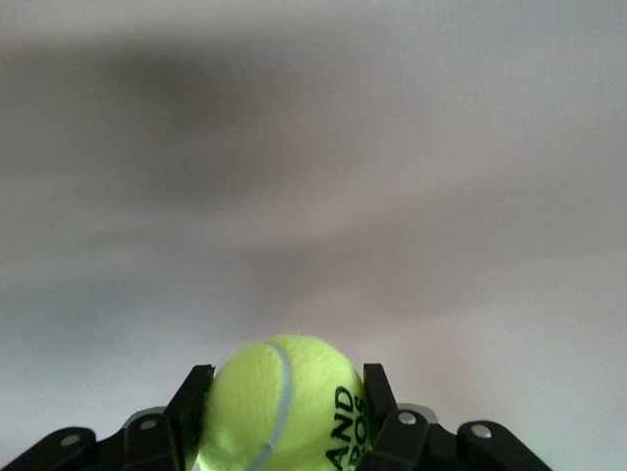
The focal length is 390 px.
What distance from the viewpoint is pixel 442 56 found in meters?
0.167

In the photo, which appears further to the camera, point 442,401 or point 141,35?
point 442,401

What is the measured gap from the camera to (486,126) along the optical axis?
183 millimetres

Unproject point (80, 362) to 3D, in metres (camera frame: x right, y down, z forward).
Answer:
(-0.165, 0.090, 0.272)

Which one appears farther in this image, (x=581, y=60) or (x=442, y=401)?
(x=442, y=401)

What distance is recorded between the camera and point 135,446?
3.93 inches

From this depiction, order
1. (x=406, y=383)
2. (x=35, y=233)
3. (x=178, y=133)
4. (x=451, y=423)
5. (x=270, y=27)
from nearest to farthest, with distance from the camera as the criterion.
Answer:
(x=270, y=27), (x=178, y=133), (x=35, y=233), (x=406, y=383), (x=451, y=423)

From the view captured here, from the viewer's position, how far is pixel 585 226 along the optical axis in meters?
0.214

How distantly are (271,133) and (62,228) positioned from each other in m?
0.130

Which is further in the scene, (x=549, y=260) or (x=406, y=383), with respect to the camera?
(x=406, y=383)

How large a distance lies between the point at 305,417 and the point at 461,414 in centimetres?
24.6

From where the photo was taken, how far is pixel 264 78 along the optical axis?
0.172 m

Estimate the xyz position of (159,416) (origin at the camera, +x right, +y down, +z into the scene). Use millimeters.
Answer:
(-46, 54, 115)

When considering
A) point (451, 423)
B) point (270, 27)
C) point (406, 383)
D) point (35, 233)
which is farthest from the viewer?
point (451, 423)

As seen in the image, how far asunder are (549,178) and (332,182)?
0.365ft

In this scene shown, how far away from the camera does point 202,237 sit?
218mm

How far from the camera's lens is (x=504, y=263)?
228mm

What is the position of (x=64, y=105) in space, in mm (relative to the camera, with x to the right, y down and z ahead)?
(-115, -60, 178)

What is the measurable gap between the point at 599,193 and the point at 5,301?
35.3 cm

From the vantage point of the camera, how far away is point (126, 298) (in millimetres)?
241

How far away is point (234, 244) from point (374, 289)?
0.089m

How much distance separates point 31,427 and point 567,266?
1.360 ft

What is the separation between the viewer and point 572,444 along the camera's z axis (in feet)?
1.098
